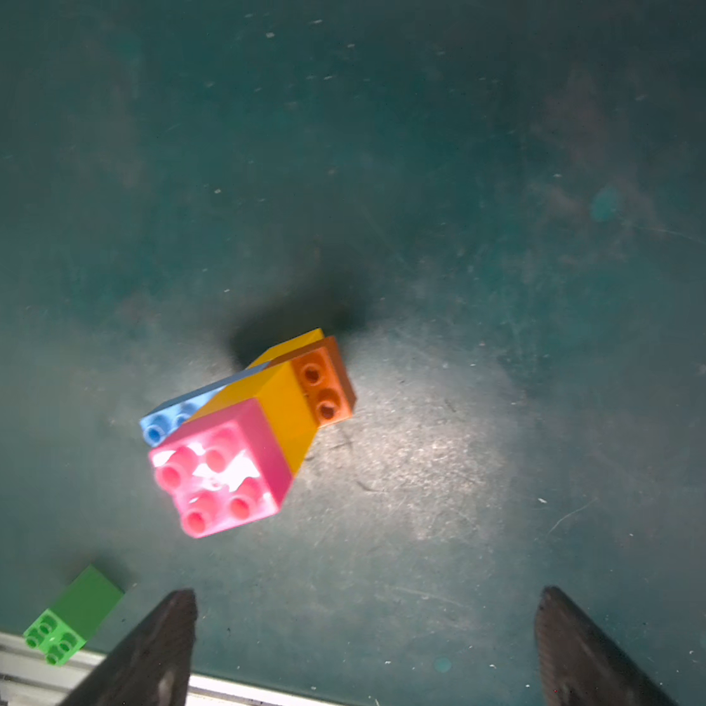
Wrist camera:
Work out where to send the fingers, relative to themselves, to reach the green brick at pixel x=66, y=625. Use a full sentence.
Answer:
The hand-frame displacement from the fingertips to the green brick at pixel x=66, y=625 is 184 mm left, 167 mm down and 112 mm forward.
